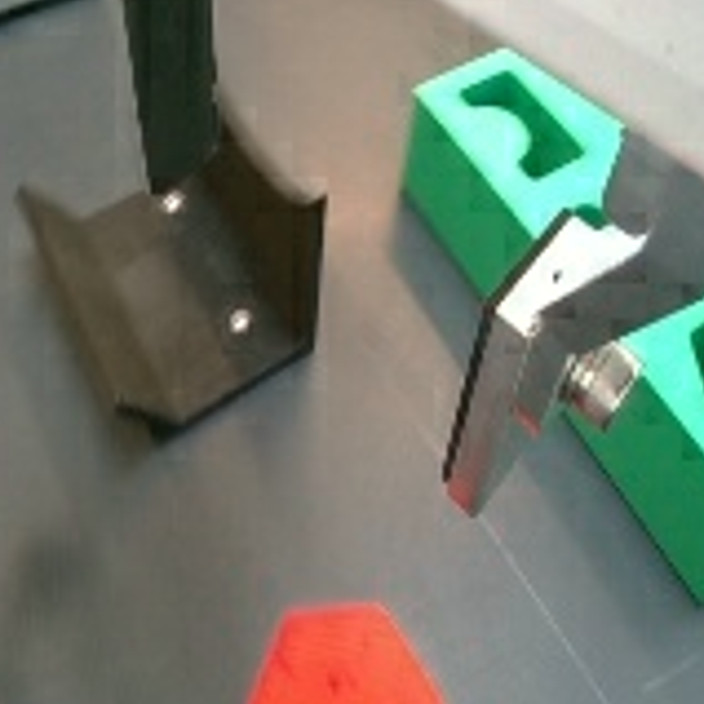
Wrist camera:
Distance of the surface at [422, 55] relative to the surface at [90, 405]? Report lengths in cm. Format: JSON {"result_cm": 29.1}
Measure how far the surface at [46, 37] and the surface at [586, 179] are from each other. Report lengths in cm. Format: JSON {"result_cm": 35.0}
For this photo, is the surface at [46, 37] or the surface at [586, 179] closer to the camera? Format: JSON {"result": "surface at [586, 179]"}
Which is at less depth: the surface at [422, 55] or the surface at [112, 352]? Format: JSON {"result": "surface at [112, 352]"}
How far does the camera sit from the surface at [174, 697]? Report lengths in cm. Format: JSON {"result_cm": 26.0}
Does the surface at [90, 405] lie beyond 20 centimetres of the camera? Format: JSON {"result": true}
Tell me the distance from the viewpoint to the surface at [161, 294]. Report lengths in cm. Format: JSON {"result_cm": 35.1}
